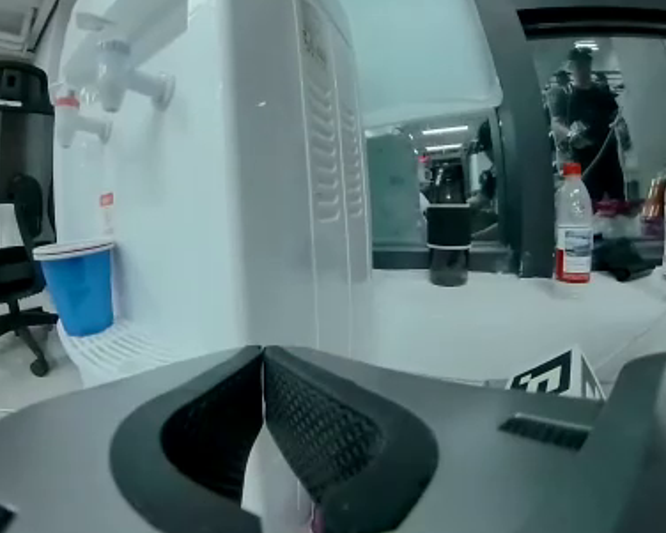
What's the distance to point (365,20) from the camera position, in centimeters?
Approximately 61.7 centimetres.
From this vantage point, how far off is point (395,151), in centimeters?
92.2 centimetres, roughly.
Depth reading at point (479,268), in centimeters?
Roughly 63.8 centimetres.
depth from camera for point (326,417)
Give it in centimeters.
7.9 centimetres from the camera.
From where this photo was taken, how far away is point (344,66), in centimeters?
Around 25.7 centimetres.
